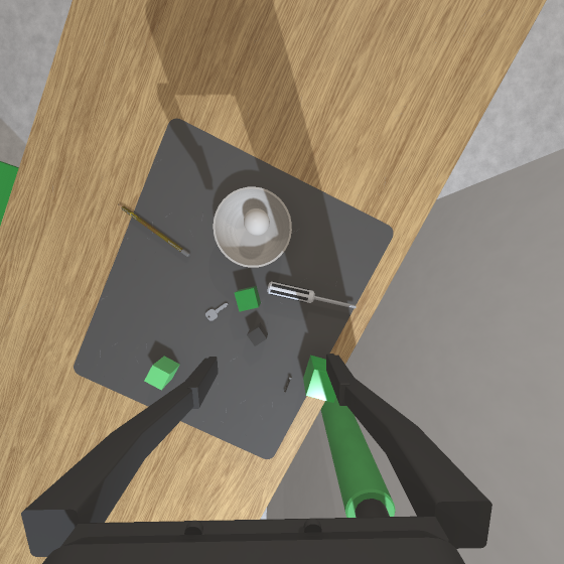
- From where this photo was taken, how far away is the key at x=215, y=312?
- 34.2 centimetres
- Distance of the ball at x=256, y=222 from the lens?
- 28.6 centimetres
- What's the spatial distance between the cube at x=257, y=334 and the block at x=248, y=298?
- 6.3 centimetres
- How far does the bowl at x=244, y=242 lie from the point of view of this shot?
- 32.8 centimetres
